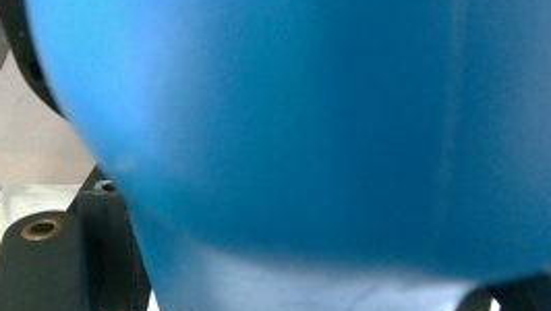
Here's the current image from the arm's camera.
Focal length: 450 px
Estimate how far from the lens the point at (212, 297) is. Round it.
about 7 centimetres
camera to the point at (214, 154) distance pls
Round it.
about 4 centimetres
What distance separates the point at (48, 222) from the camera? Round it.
about 7 centimetres
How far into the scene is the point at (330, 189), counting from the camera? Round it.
about 5 centimetres
